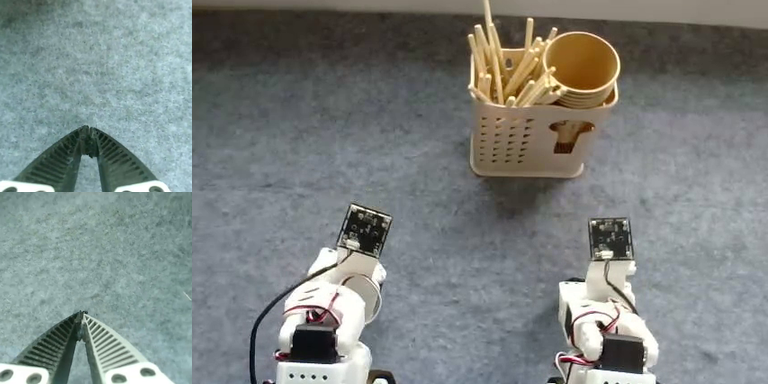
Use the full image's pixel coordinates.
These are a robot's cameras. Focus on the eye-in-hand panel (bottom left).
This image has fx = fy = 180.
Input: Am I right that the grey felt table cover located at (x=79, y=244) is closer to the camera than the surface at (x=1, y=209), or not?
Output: Yes
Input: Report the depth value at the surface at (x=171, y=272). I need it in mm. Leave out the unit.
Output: 151
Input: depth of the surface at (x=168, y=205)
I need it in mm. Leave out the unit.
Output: 169
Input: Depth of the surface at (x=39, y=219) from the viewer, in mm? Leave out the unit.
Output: 199
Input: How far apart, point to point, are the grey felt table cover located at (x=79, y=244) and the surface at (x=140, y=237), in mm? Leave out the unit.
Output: 58
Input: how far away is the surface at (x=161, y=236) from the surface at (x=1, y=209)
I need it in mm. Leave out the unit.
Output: 190
